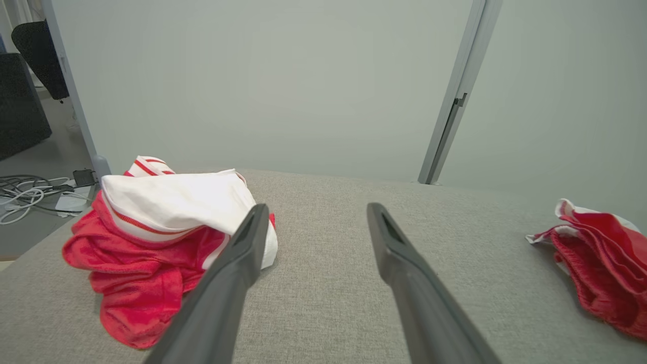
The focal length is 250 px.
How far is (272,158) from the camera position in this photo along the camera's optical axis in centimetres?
69.6

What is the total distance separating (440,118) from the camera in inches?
25.81

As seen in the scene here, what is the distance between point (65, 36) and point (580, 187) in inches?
57.58

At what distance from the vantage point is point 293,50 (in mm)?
573

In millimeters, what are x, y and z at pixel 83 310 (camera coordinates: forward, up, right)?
(184, -103, -187)

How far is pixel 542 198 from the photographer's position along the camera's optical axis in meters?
0.77

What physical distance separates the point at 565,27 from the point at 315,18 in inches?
23.36

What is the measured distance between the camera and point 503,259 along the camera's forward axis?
26.7 centimetres

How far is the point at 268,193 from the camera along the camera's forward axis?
0.36 metres

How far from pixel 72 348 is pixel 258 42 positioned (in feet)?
1.93

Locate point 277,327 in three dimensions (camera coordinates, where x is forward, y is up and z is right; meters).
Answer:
(0.183, -0.111, -0.034)

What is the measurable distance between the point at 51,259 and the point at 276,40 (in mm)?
540

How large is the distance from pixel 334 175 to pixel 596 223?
21.28 inches

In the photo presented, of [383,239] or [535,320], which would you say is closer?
[383,239]

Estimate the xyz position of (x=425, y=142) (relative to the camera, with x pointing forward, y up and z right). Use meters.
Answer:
(0.683, 0.099, 0.281)

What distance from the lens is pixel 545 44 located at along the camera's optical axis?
0.57 metres

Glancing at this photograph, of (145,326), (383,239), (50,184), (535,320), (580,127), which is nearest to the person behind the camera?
(383,239)

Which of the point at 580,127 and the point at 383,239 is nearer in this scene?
the point at 383,239

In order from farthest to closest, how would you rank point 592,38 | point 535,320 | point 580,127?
point 580,127
point 592,38
point 535,320

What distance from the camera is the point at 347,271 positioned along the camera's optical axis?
23.5cm

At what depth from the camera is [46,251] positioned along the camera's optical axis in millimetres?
242

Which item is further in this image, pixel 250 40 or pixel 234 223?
pixel 250 40

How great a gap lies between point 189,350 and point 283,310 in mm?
159
